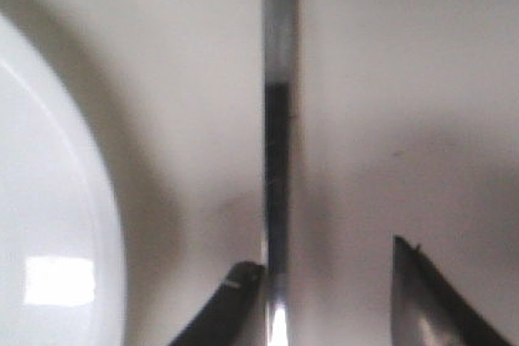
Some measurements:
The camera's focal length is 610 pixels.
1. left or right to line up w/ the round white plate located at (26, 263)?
left
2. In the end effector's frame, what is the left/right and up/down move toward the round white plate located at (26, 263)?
left 0.084 m and down 0.020 m
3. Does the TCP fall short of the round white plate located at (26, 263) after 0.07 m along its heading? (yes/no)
no
